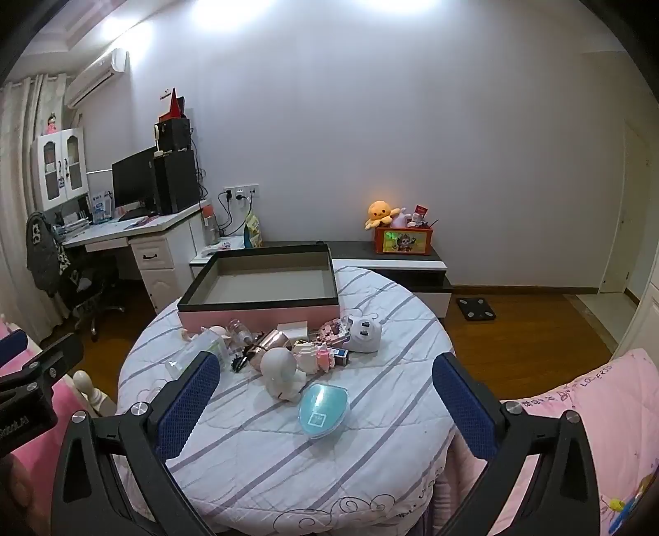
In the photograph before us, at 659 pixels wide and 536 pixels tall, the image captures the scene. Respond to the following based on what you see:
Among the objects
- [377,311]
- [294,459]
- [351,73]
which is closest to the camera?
[294,459]

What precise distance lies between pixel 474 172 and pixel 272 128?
51.54 inches

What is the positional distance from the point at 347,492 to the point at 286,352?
17.6 cm

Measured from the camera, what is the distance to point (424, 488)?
0.618 feet

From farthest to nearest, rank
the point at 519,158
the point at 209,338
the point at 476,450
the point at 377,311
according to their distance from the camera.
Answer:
the point at 519,158, the point at 377,311, the point at 209,338, the point at 476,450

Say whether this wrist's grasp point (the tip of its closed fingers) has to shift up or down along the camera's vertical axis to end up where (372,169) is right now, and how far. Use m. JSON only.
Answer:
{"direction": "up", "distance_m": 0.719}

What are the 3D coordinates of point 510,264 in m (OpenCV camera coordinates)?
(1.458, -0.146, 1.599)

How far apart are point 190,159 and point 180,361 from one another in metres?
1.500

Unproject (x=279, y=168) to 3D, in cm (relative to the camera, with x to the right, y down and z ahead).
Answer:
(-27.6, -70.3, 144.0)

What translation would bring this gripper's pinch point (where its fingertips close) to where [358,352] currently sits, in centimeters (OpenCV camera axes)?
(4.8, 6.6, 23.6)

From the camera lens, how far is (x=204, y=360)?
95 millimetres

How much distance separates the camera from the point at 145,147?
1.356m

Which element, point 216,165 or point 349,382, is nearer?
point 349,382

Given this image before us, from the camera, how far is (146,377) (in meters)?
0.304

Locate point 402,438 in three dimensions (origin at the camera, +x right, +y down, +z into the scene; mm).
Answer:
(87, 174, 236)

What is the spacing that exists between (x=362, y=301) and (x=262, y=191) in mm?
1295

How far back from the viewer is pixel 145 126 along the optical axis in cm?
127.1

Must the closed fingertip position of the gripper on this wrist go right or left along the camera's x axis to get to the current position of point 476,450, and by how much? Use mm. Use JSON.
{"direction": "right", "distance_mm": 51}

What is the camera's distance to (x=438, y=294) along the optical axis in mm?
1323

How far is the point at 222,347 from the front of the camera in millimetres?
327

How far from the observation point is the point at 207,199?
155.1cm

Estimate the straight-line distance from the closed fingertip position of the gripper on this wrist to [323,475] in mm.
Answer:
176

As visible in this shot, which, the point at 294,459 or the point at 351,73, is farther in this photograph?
the point at 351,73

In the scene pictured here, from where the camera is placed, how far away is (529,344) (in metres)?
1.204

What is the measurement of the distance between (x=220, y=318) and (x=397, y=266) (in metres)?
1.059

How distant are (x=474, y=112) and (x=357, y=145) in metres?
0.834

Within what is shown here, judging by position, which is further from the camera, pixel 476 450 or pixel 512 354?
pixel 512 354
